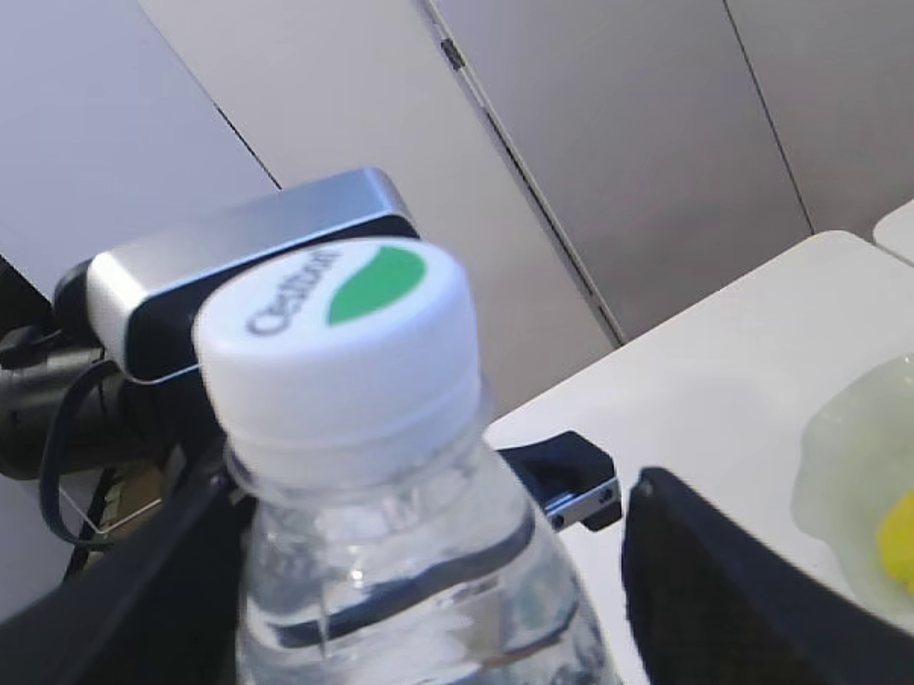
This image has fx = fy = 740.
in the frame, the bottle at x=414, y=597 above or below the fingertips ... below
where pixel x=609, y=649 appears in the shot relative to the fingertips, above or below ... below
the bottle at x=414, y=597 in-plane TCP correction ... 2 mm left / 1 mm down
